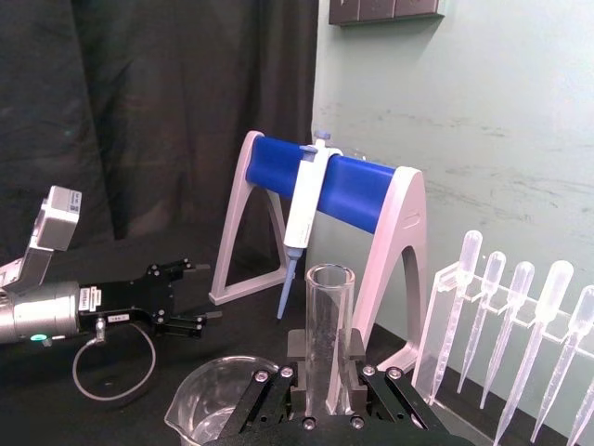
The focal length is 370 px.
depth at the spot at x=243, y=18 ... 79.2 centimeters
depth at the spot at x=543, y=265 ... 64.4 centimeters
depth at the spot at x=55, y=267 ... 69.5 centimeters
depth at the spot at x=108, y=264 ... 71.5 centimeters
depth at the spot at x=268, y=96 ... 86.8 centimeters
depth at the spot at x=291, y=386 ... 13.5 centimeters
